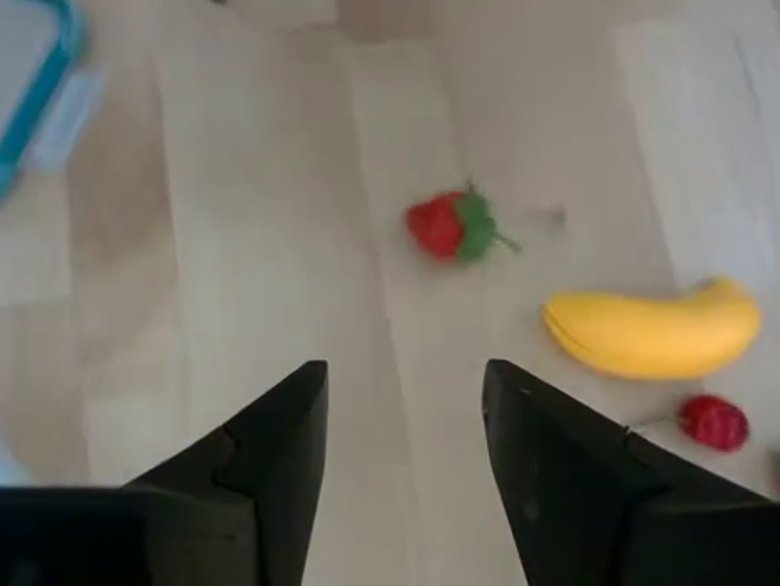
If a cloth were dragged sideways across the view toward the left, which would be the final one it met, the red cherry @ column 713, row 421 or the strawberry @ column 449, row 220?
the strawberry
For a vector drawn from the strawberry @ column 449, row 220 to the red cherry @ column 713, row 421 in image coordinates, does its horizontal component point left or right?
right
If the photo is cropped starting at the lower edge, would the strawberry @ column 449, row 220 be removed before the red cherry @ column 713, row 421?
no
